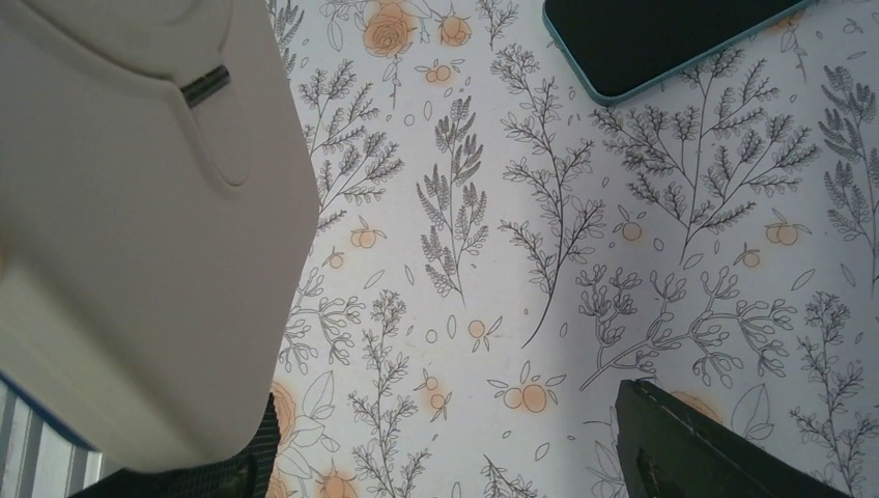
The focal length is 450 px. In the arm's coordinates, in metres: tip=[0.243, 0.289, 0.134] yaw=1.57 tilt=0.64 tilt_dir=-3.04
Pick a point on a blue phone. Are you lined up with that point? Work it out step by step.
Blue phone: at (630, 42)
Spot straight below the gripper: (474, 372)
Gap right in the picture ≈ 0.082 m
Gap up in the picture ≈ 0.163 m
Picture right, in the arm's axes = (cos(yaw), sin(yaw)) = (cos(1.57), sin(1.57)) = (0.001, 1.000)
Picture up, in the arm's axes = (-sin(yaw), cos(yaw)) = (-1.000, 0.001)
Move = gap right × picture right + gap up × picture up = 0.082 × (0.001, 1.000) + 0.163 × (-1.000, 0.001) = (-0.163, 0.082) m
Goal = tip + move = (0.243, 0.289) + (-0.163, 0.082) = (0.080, 0.371) m
Distance to move = √((-0.163)² + 0.082²) = 0.182 m
Lined up (within 0.02 m)? 0.182 ≥ 0.02, so no
